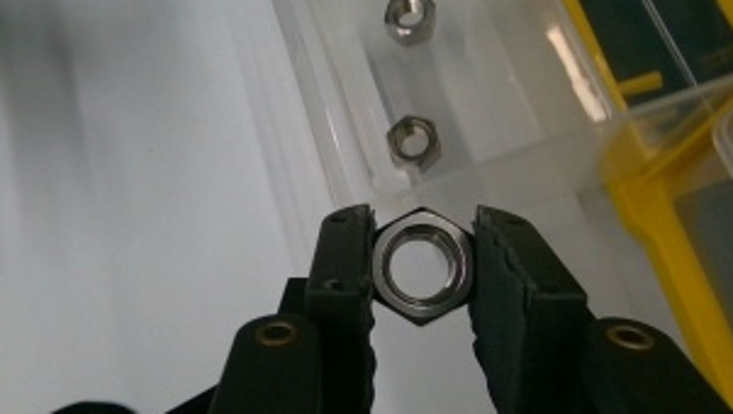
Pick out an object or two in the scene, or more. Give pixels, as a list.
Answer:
- hex nut (420, 266)
- clear drawer (317, 64)

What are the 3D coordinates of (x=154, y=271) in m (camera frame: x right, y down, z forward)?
(-0.102, 0.031, 0.253)

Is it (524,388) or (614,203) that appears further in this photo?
(614,203)

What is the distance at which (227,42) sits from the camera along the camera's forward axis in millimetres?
282

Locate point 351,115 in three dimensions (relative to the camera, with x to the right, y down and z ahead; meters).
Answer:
(-0.007, -0.045, 0.259)

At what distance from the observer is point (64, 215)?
26.9 cm

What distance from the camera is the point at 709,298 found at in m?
0.20

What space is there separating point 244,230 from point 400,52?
11.6 centimetres

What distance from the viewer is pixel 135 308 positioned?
250 millimetres

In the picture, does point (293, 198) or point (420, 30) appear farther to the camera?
point (293, 198)

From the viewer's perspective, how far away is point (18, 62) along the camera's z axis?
299 millimetres

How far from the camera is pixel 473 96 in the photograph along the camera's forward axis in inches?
9.91

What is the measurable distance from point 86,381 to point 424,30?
0.724 ft

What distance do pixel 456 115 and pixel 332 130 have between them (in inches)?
2.37

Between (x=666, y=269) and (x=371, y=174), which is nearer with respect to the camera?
(x=666, y=269)

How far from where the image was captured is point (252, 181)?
258 millimetres

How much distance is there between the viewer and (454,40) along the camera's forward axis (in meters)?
0.26

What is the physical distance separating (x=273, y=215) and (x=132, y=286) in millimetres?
76
